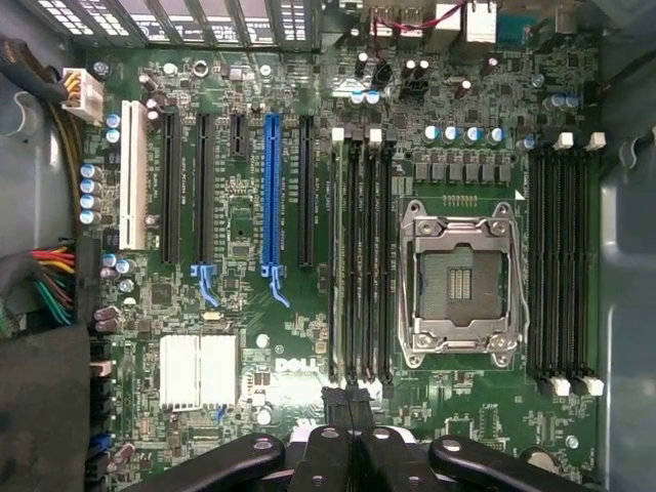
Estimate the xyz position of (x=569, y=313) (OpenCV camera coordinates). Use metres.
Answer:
(0.153, 0.039, 0.252)

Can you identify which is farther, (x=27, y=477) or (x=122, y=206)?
(x=122, y=206)

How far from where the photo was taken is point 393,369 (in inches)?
9.88

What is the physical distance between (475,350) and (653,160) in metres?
0.145

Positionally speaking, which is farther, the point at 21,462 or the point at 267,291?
the point at 267,291

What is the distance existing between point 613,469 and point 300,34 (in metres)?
0.323

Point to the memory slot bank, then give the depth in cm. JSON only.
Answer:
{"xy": [362, 256], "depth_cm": 24.9}

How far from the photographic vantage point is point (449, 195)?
25.3 cm

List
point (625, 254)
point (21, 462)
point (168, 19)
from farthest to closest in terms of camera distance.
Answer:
point (625, 254) → point (168, 19) → point (21, 462)

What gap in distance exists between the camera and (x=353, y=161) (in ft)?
0.815

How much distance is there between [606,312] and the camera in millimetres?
251

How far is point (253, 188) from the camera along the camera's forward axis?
249mm

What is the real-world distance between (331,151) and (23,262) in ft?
0.564

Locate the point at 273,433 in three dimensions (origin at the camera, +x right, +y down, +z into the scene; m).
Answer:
(-0.033, 0.112, 0.248)

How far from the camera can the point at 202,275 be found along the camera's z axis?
0.232 metres

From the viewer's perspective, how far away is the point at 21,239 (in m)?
0.205

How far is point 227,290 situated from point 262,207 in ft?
0.182

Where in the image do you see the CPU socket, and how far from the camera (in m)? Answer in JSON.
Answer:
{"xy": [458, 283], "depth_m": 0.250}

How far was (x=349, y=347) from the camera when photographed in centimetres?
24.8
